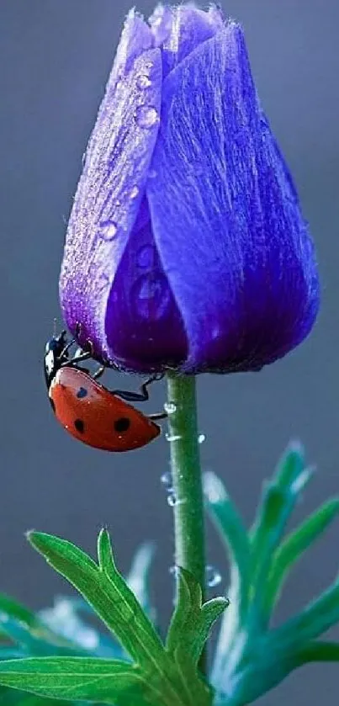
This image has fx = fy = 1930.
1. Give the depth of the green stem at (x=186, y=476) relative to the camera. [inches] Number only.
4.3
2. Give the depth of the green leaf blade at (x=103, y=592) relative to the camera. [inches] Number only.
4.3
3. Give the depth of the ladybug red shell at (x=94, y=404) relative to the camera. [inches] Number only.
4.6
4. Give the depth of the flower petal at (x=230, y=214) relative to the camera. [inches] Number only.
4.1
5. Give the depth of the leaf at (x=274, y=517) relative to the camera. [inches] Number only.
5.1
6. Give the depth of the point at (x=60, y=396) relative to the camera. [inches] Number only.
4.7
